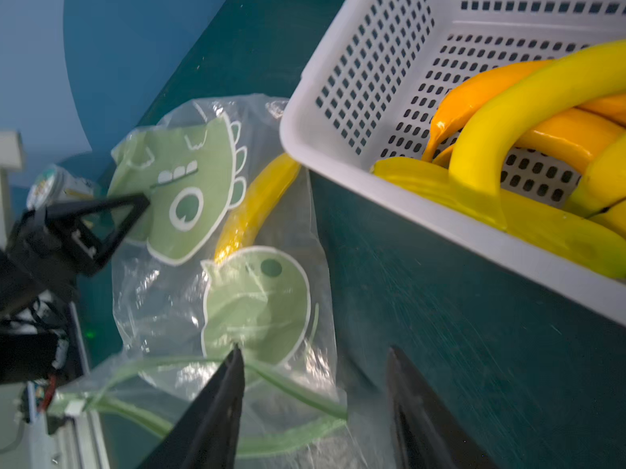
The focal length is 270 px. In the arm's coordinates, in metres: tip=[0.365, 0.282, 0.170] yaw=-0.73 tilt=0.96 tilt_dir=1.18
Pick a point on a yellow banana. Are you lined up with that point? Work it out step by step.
Yellow banana: at (254, 206)
Going straight down, the gripper lands at: (390, 359)
Error right in the picture ≈ -0.097 m
Error up in the picture ≈ 0.122 m
Picture right, in the arm's axes = (cos(yaw), sin(yaw)) = (cos(-0.73), sin(-0.73)) = (0.745, -0.667)
Picture up, in the arm's axes = (-sin(yaw), cos(yaw)) = (0.667, 0.745)
Move = error right × picture right + error up × picture up = -0.097 × (0.745, -0.667) + 0.122 × (0.667, 0.745) = (0.009, 0.156) m
Goal = tip + move = (0.365, 0.282) + (0.009, 0.156) = (0.374, 0.438) m
Distance to move = √(0.009² + 0.156²) = 0.156 m
Lined up (within 0.02 m)? 0.156 ≥ 0.02, so no
